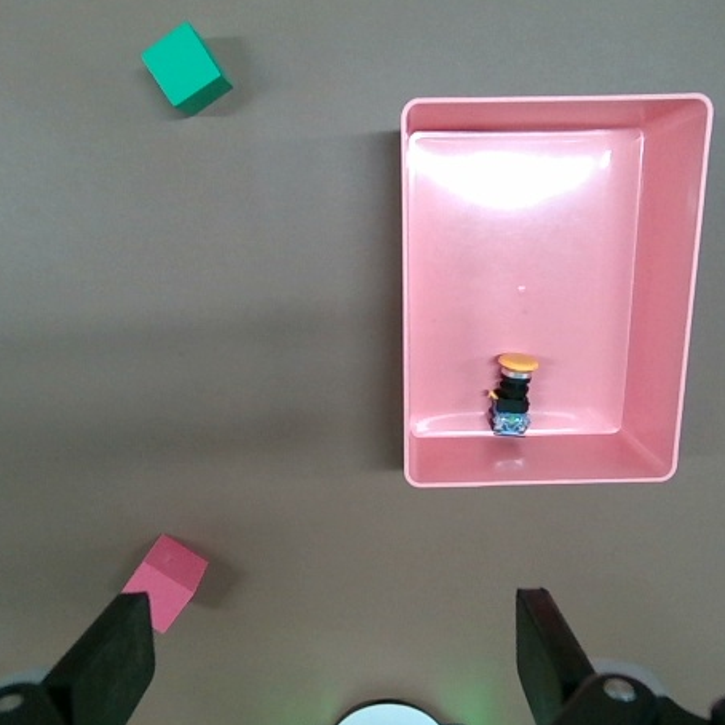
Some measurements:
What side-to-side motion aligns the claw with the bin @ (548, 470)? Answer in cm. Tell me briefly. Measured left/right from the fingertips, the bin @ (548, 470) sits 17 cm to the right.
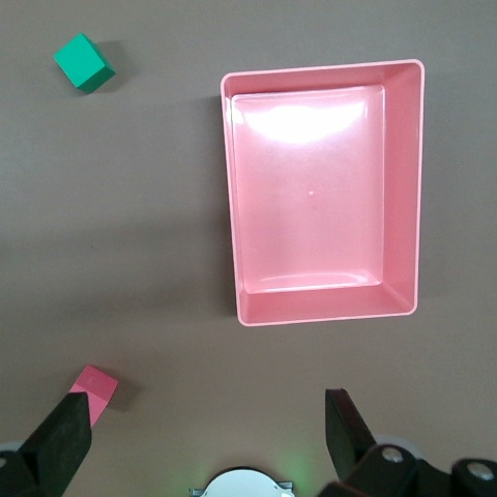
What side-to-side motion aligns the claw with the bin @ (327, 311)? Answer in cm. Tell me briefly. Measured left/right from the fingertips, the bin @ (327, 311) sits 15 cm to the right.
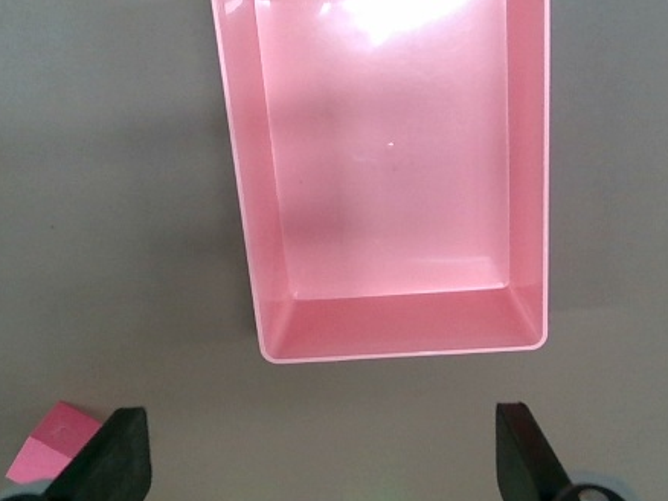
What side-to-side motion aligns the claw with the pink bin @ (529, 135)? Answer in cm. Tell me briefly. Measured left/right from the fingertips, the pink bin @ (529, 135) sits 15 cm to the right.
